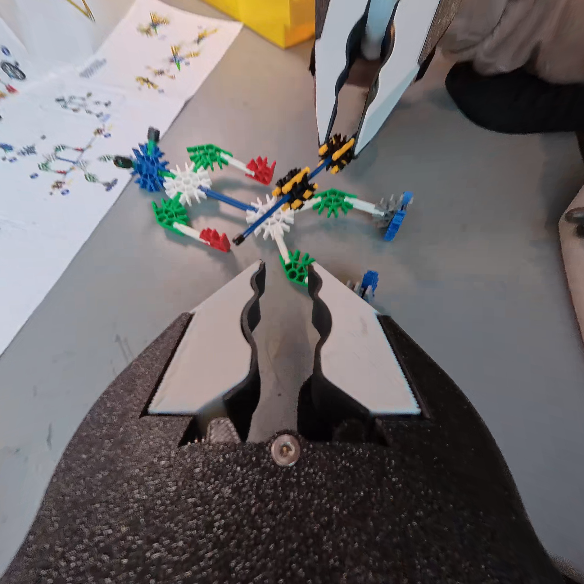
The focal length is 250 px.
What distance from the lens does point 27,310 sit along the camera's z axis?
0.17 m

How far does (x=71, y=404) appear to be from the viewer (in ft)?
0.49

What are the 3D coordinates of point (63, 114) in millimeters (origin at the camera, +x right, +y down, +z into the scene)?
(-236, -184, 257)

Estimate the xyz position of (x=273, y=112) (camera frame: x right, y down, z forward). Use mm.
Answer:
(-20, -195, 271)

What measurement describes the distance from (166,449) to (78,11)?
0.47m

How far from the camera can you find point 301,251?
0.20 metres

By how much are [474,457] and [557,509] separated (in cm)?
15.8

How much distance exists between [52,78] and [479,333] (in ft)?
1.61

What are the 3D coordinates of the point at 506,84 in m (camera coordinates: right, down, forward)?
(0.229, -0.222, 0.267)

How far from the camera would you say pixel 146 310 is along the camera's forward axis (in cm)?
17.7

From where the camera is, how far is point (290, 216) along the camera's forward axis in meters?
0.20

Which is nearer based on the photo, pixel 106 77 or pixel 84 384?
pixel 84 384

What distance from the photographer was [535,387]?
6.46 inches

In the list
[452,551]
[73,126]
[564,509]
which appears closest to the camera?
[452,551]

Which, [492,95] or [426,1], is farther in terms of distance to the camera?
[492,95]

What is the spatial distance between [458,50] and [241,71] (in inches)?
9.21

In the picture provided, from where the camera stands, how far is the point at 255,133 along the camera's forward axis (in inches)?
10.13

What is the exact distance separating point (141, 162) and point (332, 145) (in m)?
0.16

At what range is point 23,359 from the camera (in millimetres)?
160

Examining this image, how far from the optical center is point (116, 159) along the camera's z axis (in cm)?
21.1

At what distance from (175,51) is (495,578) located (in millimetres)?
477

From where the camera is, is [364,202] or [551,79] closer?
[364,202]

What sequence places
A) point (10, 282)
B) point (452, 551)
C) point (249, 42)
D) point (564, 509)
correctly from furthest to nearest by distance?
point (249, 42)
point (10, 282)
point (564, 509)
point (452, 551)
